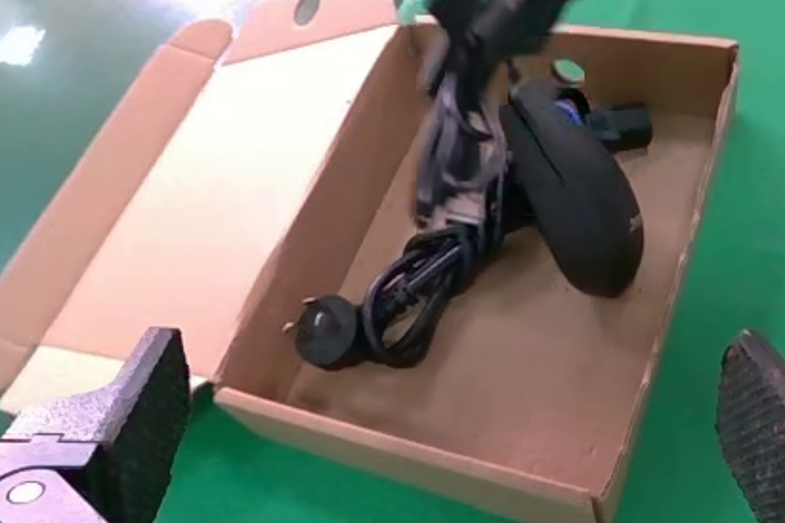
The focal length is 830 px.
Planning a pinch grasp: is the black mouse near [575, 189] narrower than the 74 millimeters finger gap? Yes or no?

yes

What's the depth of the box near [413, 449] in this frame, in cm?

34.0 centimeters

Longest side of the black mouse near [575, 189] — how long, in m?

0.100 meters

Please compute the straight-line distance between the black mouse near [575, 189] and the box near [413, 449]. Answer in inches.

5.0 inches

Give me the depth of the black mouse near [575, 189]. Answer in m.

0.350 meters

